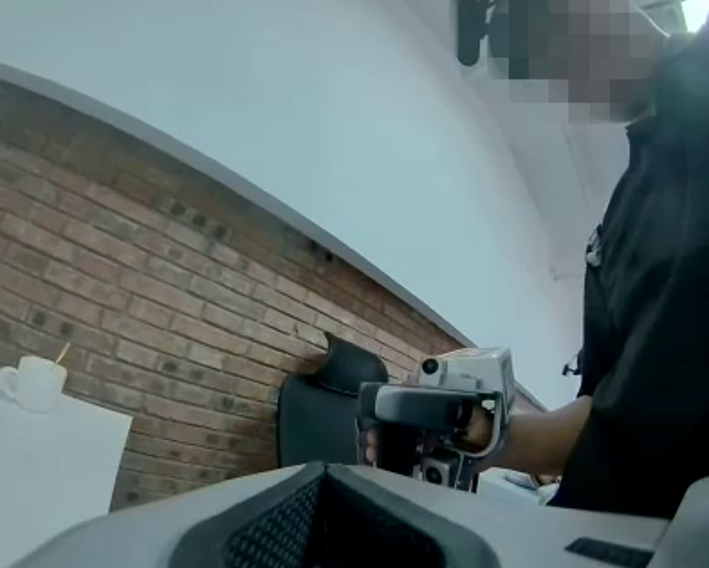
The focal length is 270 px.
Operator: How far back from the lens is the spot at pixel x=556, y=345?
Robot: 3.0 meters.
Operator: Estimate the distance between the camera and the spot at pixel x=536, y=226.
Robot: 2.4 meters.
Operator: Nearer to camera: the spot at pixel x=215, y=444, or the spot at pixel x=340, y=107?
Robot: The spot at pixel x=215, y=444.
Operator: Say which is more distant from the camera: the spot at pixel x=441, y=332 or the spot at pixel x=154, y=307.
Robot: The spot at pixel x=441, y=332.
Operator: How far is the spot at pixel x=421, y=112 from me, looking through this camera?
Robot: 1.2 meters.
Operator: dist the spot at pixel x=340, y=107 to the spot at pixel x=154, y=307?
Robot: 0.9 meters.
